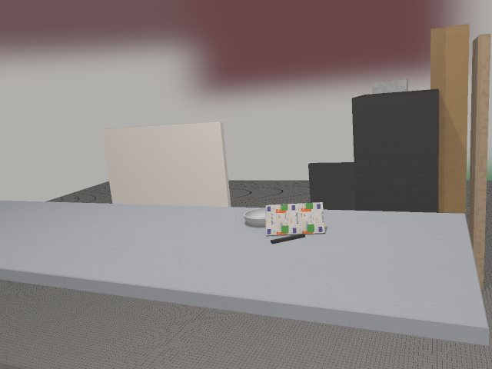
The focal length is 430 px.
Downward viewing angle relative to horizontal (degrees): 12°
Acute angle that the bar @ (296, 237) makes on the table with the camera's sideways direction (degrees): 20°
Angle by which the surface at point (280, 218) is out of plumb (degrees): 43°
